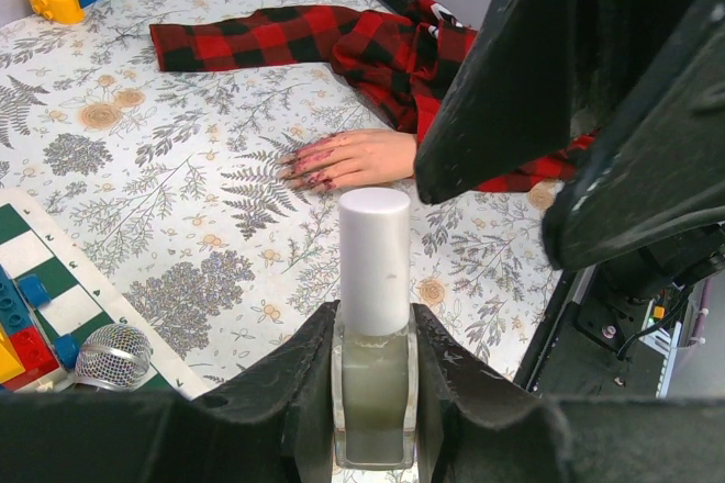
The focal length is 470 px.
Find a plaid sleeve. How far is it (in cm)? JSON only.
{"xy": [285, 35], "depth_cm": 62.4}
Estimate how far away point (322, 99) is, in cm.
61.1
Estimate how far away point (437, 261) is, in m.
0.52
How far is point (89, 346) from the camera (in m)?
0.34
